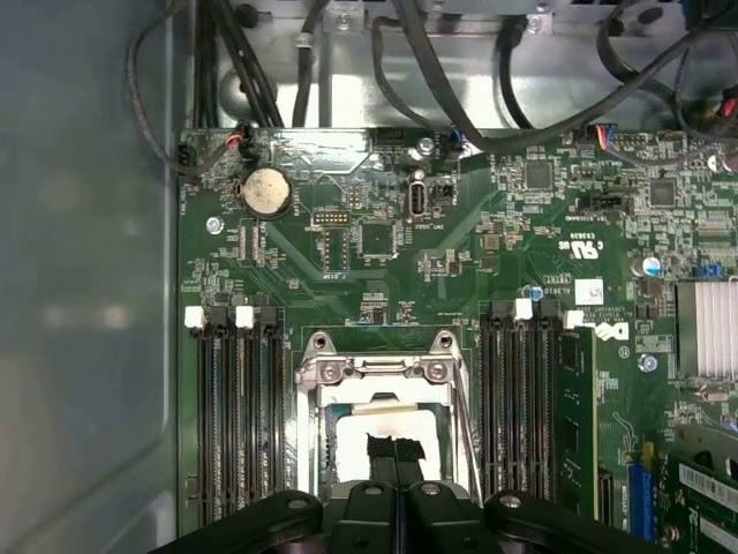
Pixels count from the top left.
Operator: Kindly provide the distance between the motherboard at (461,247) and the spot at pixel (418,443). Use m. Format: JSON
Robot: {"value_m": 0.091}
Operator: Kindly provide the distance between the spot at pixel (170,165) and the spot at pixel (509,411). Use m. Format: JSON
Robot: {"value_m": 0.178}
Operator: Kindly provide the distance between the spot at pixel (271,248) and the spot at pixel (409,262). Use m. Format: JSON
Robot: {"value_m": 0.062}
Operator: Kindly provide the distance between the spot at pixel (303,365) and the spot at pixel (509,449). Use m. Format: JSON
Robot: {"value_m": 0.099}
